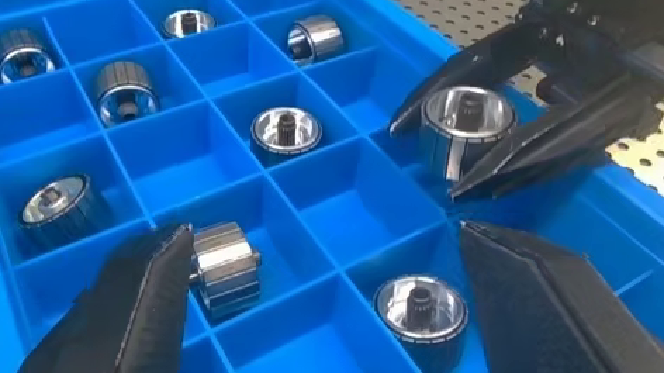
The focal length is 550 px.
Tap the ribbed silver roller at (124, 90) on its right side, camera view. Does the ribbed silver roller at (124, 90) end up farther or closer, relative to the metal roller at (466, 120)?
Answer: Farther
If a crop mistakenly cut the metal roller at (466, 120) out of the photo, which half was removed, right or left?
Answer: Right
